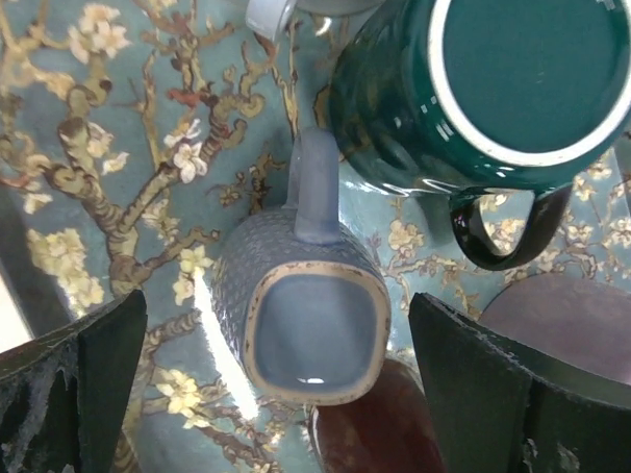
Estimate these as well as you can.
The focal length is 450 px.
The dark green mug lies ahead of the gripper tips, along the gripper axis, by 0.041m.
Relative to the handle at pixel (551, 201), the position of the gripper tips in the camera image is lower.
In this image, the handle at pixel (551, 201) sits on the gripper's right.
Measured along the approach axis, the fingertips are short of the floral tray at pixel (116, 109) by 0.093m.
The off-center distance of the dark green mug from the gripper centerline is 0.063m to the right.
